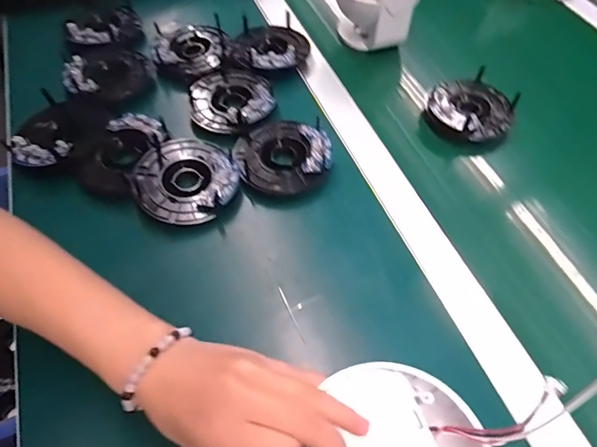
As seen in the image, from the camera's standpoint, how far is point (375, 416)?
248 mm

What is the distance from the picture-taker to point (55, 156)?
43.6 centimetres

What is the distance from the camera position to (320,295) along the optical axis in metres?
0.37

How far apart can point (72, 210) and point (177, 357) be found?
29.6cm

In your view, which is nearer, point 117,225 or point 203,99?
point 117,225

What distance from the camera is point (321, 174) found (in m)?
0.42

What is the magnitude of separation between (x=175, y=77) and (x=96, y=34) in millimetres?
134

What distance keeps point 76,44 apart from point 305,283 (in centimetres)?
44.1

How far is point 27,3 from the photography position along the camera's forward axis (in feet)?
2.08

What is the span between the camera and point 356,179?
411 mm

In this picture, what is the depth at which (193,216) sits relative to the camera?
0.41m

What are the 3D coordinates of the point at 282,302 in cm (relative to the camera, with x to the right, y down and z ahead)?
(-1.3, 7.0, 36.8)

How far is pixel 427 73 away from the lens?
94.0 cm

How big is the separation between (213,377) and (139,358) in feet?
0.17

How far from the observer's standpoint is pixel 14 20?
0.66m

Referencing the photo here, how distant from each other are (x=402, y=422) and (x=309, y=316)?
0.439ft

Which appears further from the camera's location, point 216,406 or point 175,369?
point 175,369

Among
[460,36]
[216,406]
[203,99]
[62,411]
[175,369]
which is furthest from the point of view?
[460,36]

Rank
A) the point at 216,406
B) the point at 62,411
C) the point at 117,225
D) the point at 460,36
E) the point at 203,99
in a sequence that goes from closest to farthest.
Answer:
the point at 216,406 < the point at 62,411 < the point at 117,225 < the point at 203,99 < the point at 460,36

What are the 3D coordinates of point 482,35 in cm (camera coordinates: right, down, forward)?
(37.9, -38.7, 84.8)

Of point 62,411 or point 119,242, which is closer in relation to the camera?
point 62,411

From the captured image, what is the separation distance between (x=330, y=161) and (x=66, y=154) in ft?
0.90

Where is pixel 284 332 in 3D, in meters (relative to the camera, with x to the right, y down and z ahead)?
(-0.012, 0.094, 0.359)
